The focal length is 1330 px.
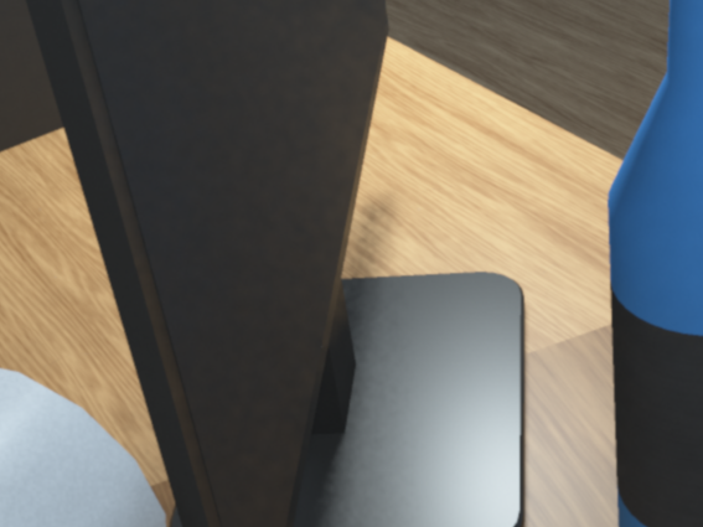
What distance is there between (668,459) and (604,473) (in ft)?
0.393

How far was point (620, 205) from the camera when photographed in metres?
0.484

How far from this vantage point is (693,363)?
490 mm

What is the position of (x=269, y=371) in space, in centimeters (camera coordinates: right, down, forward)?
(-2.9, 3.8, 47.7)

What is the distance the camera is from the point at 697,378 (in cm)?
49.4

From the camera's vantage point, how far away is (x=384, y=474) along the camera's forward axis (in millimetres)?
647

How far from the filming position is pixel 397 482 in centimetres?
64.1

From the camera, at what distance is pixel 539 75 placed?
100.43 inches

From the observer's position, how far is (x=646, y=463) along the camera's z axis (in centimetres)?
53.4

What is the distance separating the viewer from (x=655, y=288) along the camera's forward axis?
48.0 centimetres

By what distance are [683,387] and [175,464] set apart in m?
0.212

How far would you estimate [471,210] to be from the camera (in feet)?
2.787

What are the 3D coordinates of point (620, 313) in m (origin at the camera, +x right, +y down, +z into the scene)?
(0.103, 0.019, 0.507)

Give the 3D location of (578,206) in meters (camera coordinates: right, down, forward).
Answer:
(0.143, -0.036, 0.836)
